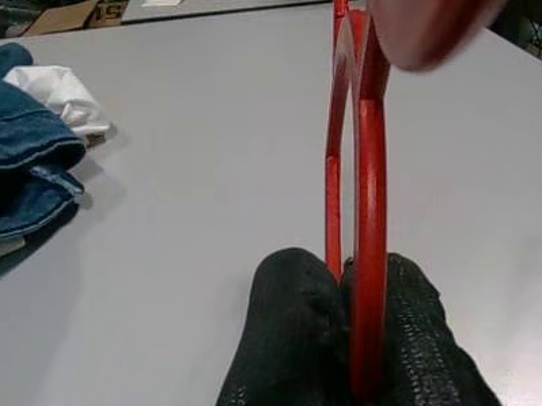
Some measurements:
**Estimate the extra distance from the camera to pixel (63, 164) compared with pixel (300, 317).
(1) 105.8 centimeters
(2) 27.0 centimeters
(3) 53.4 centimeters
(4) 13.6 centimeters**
(2) 27.0 centimeters

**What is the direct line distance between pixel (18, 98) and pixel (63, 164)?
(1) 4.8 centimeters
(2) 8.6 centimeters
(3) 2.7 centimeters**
(1) 4.8 centimeters

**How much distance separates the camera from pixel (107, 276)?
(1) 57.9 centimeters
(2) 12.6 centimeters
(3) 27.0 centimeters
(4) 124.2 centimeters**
(3) 27.0 centimeters

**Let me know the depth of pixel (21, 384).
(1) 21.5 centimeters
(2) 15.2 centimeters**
(1) 21.5 centimeters

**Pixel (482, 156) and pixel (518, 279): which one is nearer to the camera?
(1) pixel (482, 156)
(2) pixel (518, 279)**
(2) pixel (518, 279)

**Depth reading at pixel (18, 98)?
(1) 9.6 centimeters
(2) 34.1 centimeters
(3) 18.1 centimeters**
(2) 34.1 centimeters

